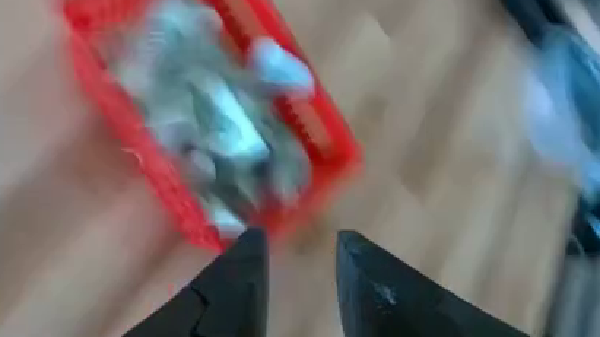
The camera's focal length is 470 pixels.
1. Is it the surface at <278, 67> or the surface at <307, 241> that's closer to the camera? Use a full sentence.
Checking the surface at <278, 67> against the surface at <307, 241>, the one with less depth is the surface at <278, 67>.
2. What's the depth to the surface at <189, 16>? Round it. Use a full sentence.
The picture puts the surface at <189, 16> at a depth of 10 inches.
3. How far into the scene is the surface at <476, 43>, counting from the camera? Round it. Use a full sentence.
Relative to the camera, the surface at <476, 43> sits at a depth of 21 inches.
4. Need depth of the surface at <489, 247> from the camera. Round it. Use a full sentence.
From the lens, the surface at <489, 247> is about 18 inches away.
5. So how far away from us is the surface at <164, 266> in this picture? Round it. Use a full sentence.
Along the camera's viewing axis, the surface at <164, 266> is 10 inches out.
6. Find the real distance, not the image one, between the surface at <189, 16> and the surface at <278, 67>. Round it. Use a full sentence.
The vector from the surface at <189, 16> to the surface at <278, 67> has a length of 2 inches.
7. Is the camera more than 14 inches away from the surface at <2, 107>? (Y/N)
N
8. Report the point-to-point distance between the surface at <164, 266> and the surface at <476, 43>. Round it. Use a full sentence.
The 3D distance between the surface at <164, 266> and the surface at <476, 43> comes to 17 inches.
